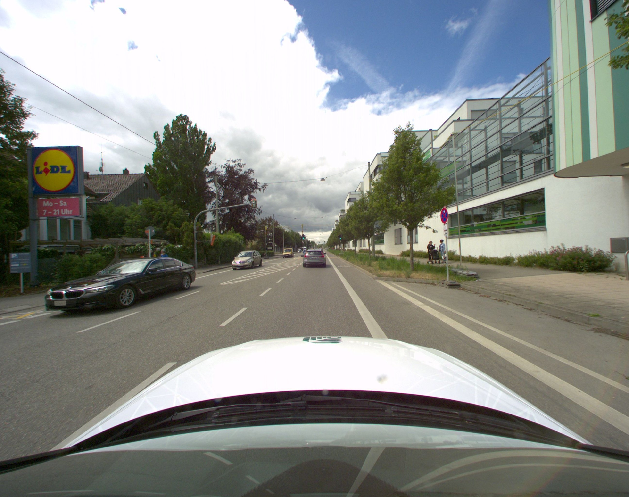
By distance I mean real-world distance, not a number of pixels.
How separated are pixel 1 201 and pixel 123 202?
14.4m

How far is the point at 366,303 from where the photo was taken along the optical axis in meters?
6.61

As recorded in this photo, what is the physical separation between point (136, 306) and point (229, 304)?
2986mm

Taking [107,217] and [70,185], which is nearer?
[70,185]

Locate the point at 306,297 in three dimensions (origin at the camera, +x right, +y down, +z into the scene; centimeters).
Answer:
(-39, 155, 737)

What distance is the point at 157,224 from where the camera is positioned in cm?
2264

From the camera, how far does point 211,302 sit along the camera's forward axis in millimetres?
6948

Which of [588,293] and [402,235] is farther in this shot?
[402,235]

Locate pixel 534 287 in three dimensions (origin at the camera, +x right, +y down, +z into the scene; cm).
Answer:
(632, 118, 691)

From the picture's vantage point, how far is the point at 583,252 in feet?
29.4

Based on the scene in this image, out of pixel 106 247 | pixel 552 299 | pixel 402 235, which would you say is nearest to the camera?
pixel 552 299

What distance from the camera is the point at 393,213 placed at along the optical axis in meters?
11.8

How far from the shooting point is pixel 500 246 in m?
15.0

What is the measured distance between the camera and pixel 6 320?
6416 millimetres

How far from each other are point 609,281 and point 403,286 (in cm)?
580

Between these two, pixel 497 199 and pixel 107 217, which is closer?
pixel 497 199

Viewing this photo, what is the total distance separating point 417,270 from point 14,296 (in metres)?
17.6

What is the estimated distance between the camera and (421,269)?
11.2m

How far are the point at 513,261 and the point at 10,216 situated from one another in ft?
86.7

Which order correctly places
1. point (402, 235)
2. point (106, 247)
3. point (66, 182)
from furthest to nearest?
point (402, 235) > point (106, 247) > point (66, 182)

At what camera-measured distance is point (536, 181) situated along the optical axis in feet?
40.5

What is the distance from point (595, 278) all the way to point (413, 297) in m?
6.10

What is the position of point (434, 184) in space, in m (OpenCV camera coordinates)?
(4.79, -2.57, 9.77)
